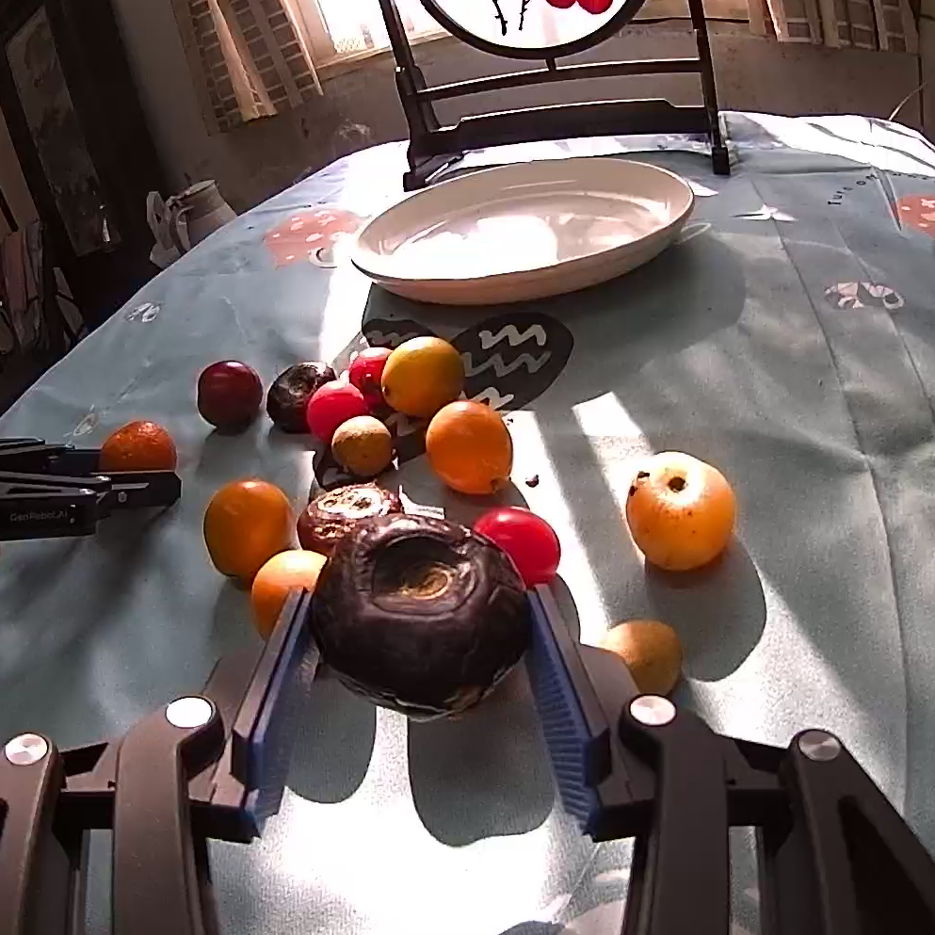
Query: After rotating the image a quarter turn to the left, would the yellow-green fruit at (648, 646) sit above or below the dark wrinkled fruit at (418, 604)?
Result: above
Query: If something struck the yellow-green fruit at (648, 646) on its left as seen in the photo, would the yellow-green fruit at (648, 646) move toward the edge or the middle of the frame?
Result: the edge
